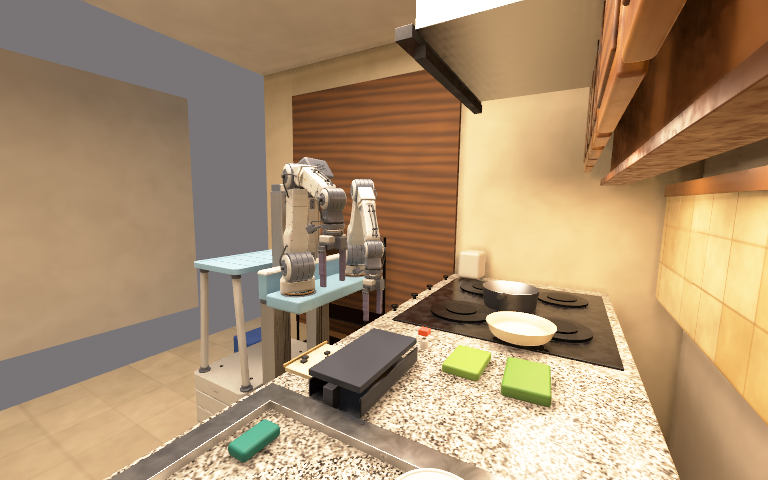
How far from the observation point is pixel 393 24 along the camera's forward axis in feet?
7.162

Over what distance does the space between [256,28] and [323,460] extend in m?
2.608

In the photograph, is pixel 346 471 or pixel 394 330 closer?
pixel 346 471

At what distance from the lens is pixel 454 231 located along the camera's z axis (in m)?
2.301

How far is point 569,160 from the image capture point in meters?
1.944

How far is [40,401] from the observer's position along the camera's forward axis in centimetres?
228.3

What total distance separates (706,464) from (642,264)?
3.037 feet

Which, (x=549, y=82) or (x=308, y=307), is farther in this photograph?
(x=549, y=82)

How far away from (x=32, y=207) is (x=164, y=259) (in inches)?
48.67

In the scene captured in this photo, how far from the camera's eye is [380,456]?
64.5 cm

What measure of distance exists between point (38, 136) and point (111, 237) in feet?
3.498

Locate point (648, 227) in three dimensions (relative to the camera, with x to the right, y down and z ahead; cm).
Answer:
(144.9, -6.8, 178.9)

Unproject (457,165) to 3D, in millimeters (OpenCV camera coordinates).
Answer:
(506, -512, 2246)

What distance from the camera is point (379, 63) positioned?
2505 millimetres

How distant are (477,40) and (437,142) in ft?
4.079

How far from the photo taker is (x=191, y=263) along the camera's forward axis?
420.9cm

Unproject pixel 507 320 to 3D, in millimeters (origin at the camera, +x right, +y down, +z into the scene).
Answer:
(493, 321, 1302)

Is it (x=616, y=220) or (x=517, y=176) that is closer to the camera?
(x=616, y=220)

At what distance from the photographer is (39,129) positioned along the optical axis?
2.936 meters

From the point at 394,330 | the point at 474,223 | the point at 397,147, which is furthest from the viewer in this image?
the point at 397,147

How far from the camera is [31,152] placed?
2.904 m

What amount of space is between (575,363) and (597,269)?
111.3 cm

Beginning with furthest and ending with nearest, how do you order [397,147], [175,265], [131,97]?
[175,265], [131,97], [397,147]
